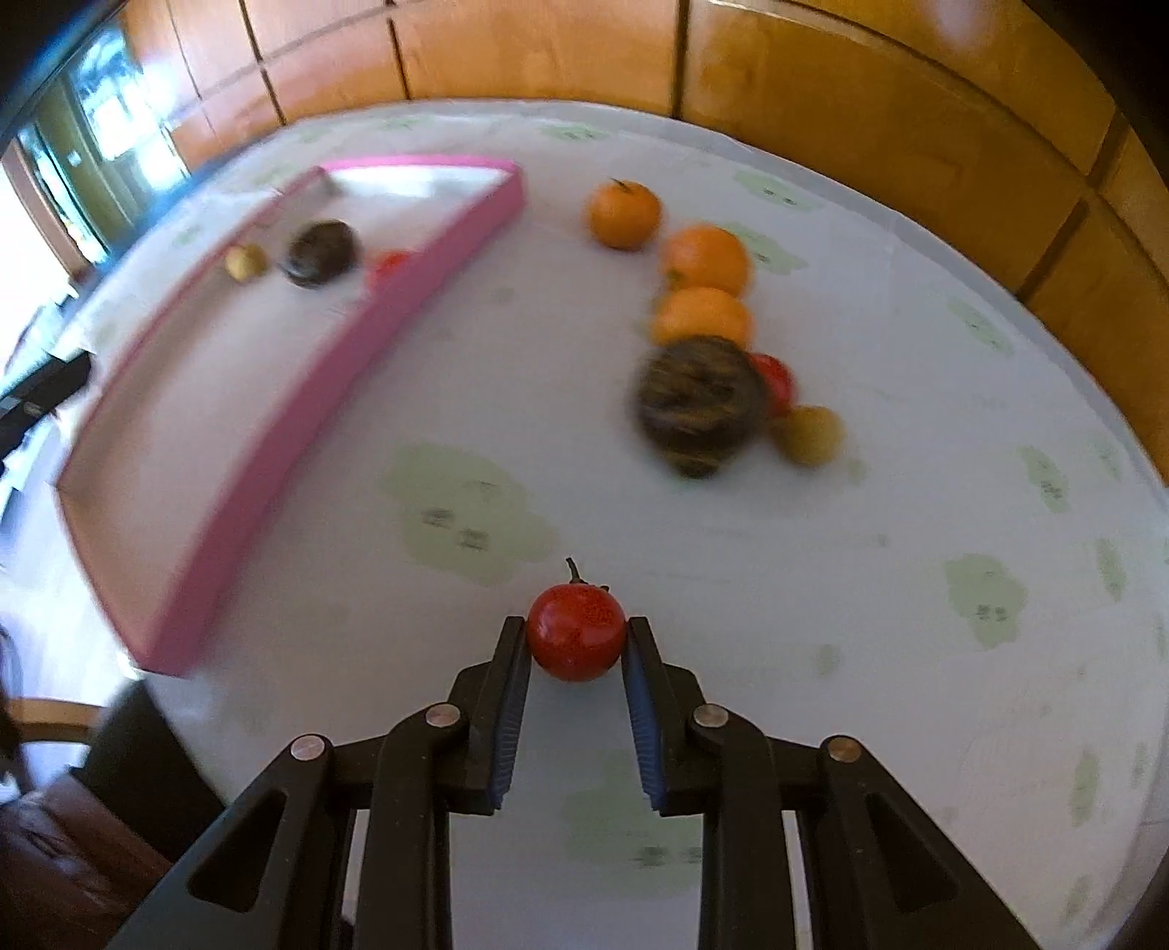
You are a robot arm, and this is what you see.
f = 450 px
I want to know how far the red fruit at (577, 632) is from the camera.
About 10.6 centimeters from the camera.
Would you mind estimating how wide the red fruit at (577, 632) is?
2.6 centimeters or so.
